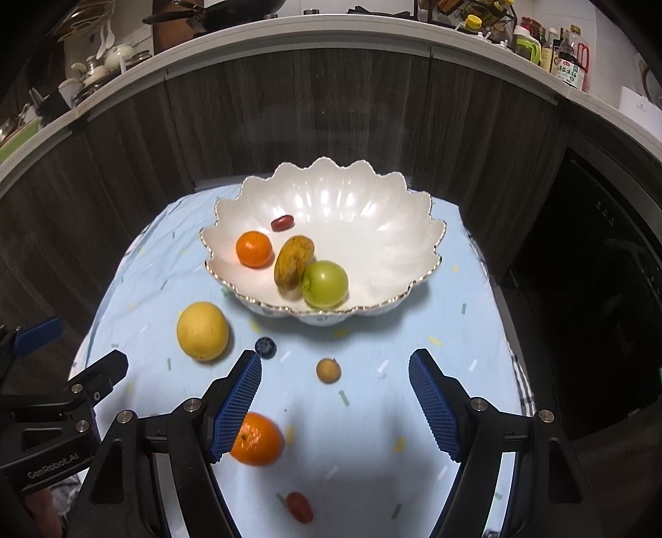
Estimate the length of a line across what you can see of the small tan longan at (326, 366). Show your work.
Physical size ~ 2.4 cm
Endpoints: (322, 358), (334, 382)
Apparent size = sqrt((334 - 322)**2 + (382 - 358)**2) = 27 px
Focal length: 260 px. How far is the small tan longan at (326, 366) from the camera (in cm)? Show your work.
Distance from the camera = focal length * physical size / apparent size = 260 * 2.4 / 27 = 23.1 cm
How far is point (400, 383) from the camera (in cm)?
22.3
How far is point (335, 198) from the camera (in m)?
0.375
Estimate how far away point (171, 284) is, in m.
0.296
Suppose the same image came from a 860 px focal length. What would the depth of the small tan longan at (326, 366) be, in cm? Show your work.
Distance from the camera = focal length * physical size / apparent size = 860 * 2.4 / 27 = 76.4 cm
